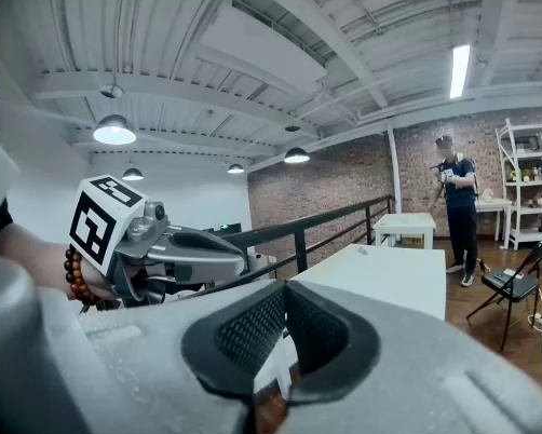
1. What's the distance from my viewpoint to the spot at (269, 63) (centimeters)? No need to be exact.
Maybe 138 cm.
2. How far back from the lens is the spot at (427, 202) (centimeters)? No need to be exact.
236 cm, roughly.
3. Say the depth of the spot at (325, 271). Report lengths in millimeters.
Around 794 mm.
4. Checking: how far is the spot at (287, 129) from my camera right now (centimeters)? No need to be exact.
That's 273 cm.
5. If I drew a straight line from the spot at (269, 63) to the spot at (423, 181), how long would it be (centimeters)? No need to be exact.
336 cm
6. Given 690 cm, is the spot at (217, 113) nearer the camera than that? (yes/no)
Yes
